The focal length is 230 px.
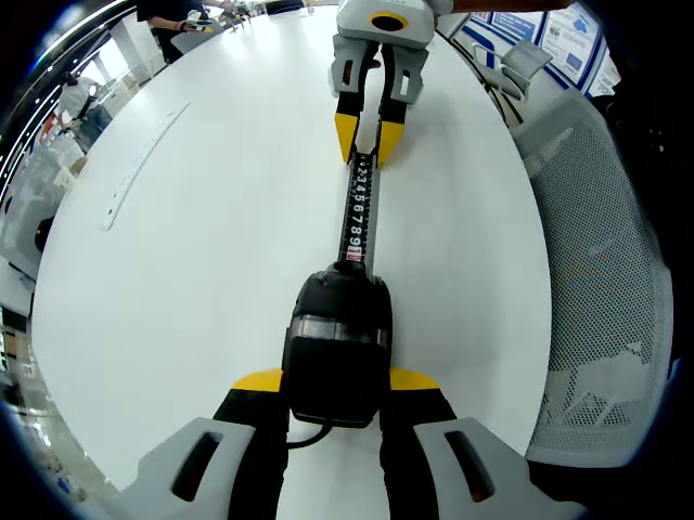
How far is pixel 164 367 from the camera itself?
16.1 cm

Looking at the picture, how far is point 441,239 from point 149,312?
0.311 metres

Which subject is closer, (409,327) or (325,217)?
(409,327)

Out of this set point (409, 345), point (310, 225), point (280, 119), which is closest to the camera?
point (409, 345)

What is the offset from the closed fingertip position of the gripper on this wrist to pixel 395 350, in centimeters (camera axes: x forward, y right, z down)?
(5.2, 3.8, 0.9)

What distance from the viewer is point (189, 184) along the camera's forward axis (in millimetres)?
229

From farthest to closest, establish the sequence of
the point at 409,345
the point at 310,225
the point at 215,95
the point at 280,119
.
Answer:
the point at 215,95 → the point at 280,119 → the point at 310,225 → the point at 409,345

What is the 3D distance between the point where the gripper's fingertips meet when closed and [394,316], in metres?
0.073

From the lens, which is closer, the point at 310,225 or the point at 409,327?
the point at 409,327

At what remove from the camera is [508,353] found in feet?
0.524

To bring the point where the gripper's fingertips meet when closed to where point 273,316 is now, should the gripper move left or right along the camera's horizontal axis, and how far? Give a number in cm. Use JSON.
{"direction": "left", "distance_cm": 5.9}

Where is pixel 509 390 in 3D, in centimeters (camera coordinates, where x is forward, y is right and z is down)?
(14.8, 15.8, 11.9)

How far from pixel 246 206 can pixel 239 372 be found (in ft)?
0.516

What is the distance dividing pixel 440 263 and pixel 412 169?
0.348ft

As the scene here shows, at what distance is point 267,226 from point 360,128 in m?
0.165

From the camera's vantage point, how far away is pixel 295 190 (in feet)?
0.707

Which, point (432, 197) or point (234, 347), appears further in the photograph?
point (432, 197)

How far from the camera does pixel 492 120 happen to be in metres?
0.258

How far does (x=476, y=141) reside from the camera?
23.8 cm

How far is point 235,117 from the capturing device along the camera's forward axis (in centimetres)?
27.0

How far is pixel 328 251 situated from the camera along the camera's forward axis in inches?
7.62

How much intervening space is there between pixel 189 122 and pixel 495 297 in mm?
519

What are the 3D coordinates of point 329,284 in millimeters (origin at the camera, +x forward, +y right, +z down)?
(92, -5, 8)

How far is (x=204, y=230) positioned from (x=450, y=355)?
0.262 meters

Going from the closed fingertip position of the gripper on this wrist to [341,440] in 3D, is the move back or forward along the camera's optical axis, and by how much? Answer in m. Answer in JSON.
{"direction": "forward", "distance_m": 0.028}

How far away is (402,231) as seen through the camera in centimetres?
19.8

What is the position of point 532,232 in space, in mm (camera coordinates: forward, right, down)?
(195, 221, -37)
